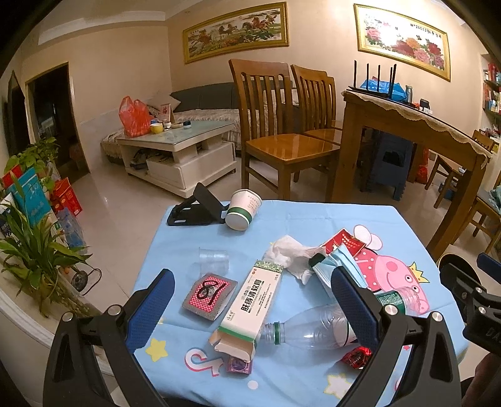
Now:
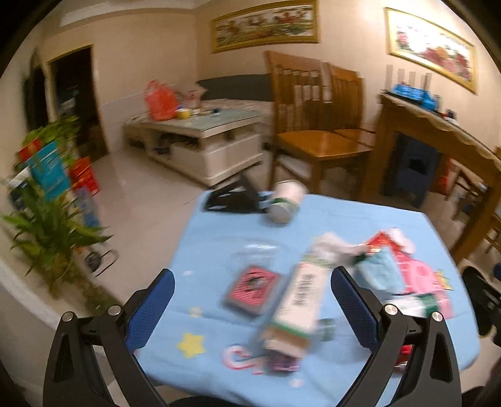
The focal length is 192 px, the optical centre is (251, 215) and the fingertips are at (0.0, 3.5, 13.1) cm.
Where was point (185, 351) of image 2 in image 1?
[151, 355]
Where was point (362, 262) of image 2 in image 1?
[318, 264]
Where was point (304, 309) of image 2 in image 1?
[252, 313]
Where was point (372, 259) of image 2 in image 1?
[328, 260]
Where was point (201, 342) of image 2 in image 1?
[164, 346]
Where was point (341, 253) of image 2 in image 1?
[296, 256]
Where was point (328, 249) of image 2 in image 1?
[283, 254]
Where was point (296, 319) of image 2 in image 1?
[242, 323]
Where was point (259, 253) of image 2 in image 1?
[215, 262]
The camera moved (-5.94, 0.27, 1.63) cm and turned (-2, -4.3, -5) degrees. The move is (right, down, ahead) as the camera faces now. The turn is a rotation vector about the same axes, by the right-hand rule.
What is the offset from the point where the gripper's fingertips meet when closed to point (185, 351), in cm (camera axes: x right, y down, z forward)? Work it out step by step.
Match in image 1: (151, 355)
Lens distortion: too large to triangulate
Depth by eye ≈ 20.4 cm
Right of the camera ≈ -9.1 cm
Down from the camera ≈ 18.5 cm
Offset = (right, down, depth) − fingertips = (-9.1, 18.5, 20.4) − (0.0, 3.5, 13.1) = (-9.1, 15.0, 7.3) cm
Between the fingers? no
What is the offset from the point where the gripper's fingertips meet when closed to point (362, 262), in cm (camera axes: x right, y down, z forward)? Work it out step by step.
Match in image 1: (318, 264)
Lens distortion: too large to triangulate
Depth by eye ≈ 27.3 cm
Right of the camera ≈ 18.3 cm
Down from the camera ≈ 7.7 cm
Offset = (right, down, depth) − fingertips = (18.3, 7.7, 27.3) − (0.0, 3.5, 13.1) = (18.3, 4.2, 14.2) cm
Between the fingers? no
